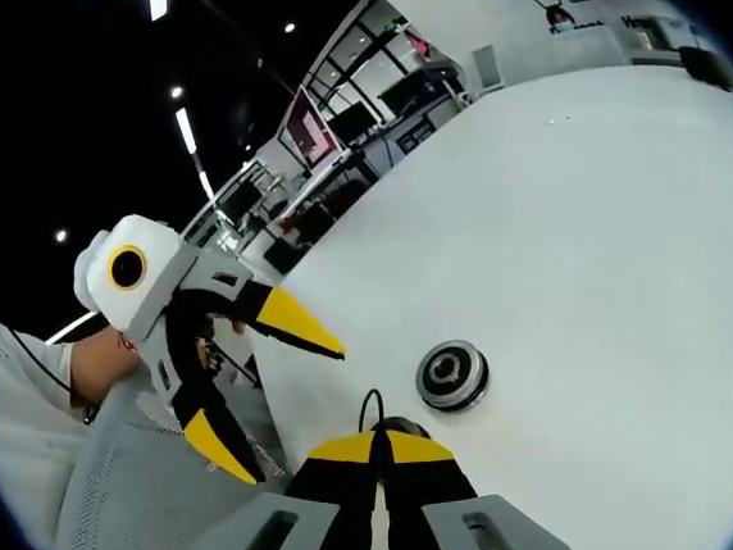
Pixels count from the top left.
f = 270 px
1. Estimate depth: the surface at [359, 66].
About 313.2cm
2. Check whether the distance from the camera to the surface at [324, 340] is below 30cm. Write 1 for yes and 0 for no.
1
3. Okay, how far behind the surface at [540, 295] does the surface at [431, 337] sit?
About 4.1cm
